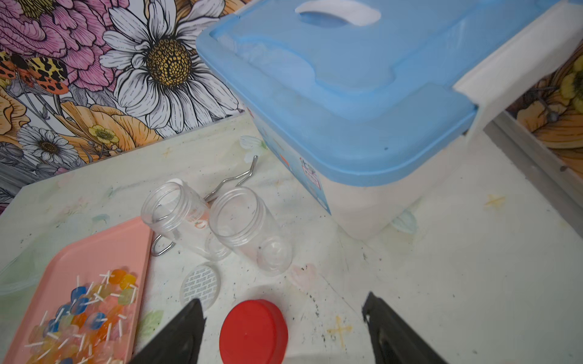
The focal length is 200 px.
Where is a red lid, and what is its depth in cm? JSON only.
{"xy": [253, 331], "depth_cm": 21.3}
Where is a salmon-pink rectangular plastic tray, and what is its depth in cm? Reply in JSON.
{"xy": [118, 248], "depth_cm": 36.5}
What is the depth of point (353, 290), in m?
0.233
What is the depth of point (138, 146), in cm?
58.6
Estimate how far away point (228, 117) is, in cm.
54.4
